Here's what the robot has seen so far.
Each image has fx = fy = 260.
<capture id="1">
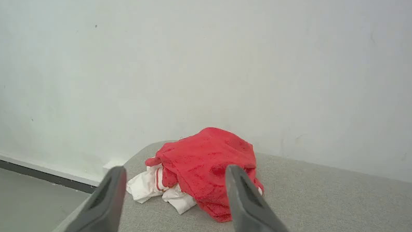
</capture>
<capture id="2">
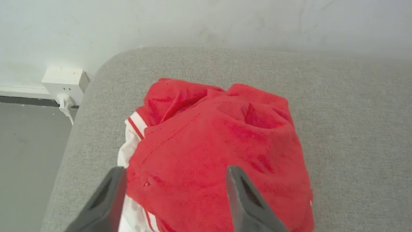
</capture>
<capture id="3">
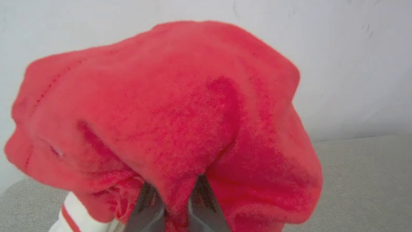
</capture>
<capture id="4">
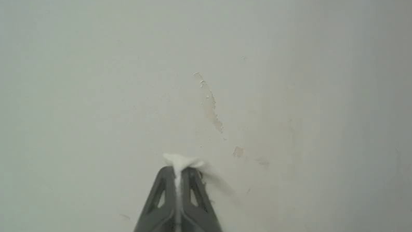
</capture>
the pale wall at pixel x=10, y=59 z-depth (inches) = 11.9
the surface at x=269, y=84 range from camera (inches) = 15.6
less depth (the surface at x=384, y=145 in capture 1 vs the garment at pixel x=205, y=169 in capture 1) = garment at pixel x=205, y=169 in capture 1
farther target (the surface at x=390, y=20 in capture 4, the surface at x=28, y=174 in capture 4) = surface at x=390, y=20 in capture 4
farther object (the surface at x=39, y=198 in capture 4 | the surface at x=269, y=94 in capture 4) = surface at x=269, y=94 in capture 4
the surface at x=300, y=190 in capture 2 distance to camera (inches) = 7.5
